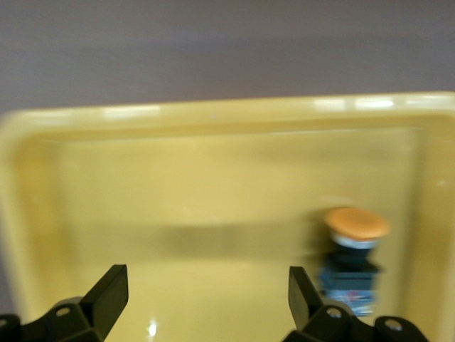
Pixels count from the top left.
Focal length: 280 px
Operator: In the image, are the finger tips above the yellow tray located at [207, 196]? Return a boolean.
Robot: False.
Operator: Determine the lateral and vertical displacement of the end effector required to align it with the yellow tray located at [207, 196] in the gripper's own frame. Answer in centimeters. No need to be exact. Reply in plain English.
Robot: Move 1 cm to the left and 4 cm up.
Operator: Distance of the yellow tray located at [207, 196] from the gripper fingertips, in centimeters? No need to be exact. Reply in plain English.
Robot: That's about 6 cm.
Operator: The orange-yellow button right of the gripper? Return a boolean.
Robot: true
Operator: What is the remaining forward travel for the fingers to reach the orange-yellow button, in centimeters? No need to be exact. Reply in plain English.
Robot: 4 cm ahead.
